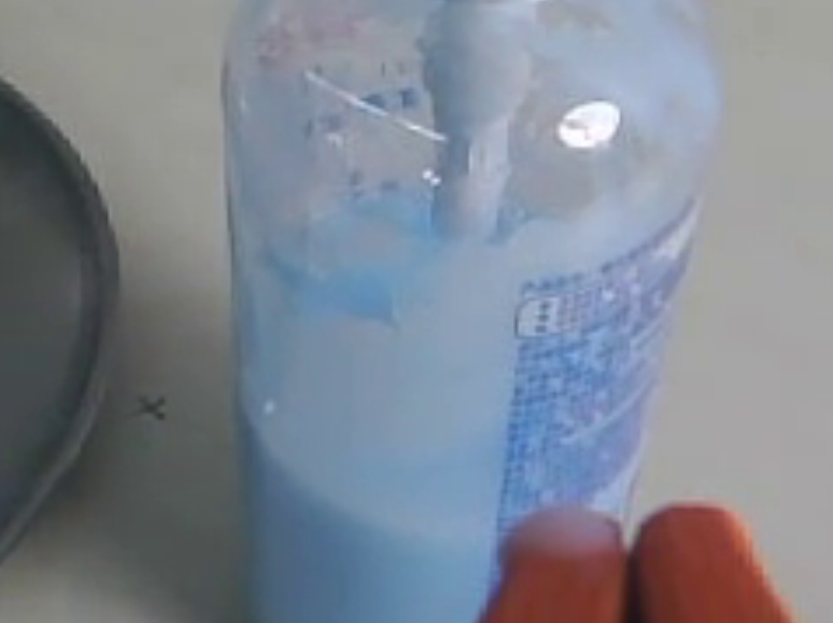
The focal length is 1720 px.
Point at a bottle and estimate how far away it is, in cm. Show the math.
Location: (467, 64)
Edge pixels: (225, 85), (715, 85)
Size in the image = 715 - 225 = 490 px
Real size: about 8.1 cm
Depth = focal length * real size / size in the image = 1720 * 8.1 / 490 = 28.4 cm
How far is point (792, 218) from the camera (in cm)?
50.9
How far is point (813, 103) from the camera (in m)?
0.548
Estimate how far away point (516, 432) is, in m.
0.301
